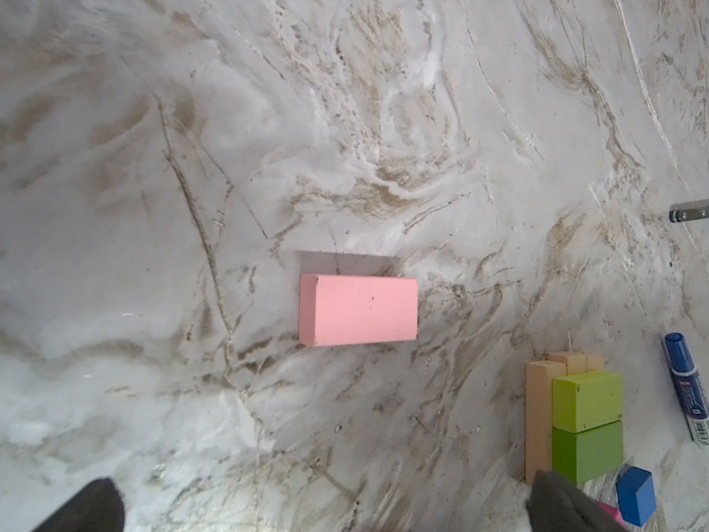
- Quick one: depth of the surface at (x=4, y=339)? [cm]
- ~13.2 centimeters
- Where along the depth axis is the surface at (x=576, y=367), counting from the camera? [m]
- ~0.303 meters
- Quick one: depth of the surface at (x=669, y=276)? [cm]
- ~42.9 centimeters
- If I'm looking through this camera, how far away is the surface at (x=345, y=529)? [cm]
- ~20.7 centimeters
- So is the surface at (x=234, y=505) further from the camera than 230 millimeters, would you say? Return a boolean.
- False
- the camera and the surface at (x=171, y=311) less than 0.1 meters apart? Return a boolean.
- False
